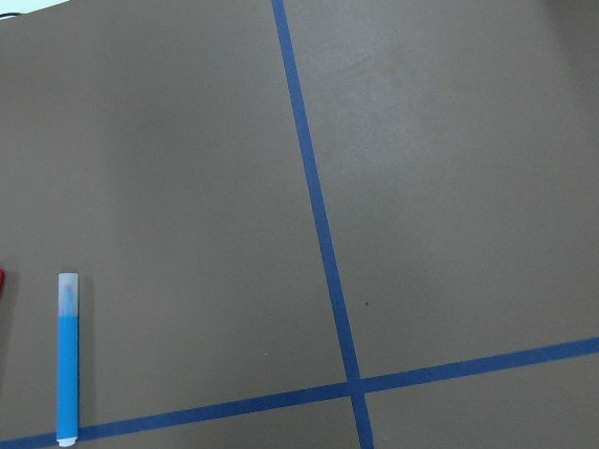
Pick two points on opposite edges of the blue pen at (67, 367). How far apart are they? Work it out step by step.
True span ≈ 13.4 cm
Opposite edges: (67, 273), (67, 446)
Span in the image = 446 − 273 = 173 px
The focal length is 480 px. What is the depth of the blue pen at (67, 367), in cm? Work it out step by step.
Depth = focal length × true span ÷ span in the image = 480 × 13.4 ÷ 173 = 37.2 cm
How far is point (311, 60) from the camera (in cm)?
41.9
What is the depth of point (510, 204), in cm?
36.4
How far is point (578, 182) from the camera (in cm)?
36.0
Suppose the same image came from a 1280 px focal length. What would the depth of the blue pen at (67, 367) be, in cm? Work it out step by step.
Depth = focal length × true span ÷ span in the image = 1280 × 13.4 ÷ 173 = 99.1 cm
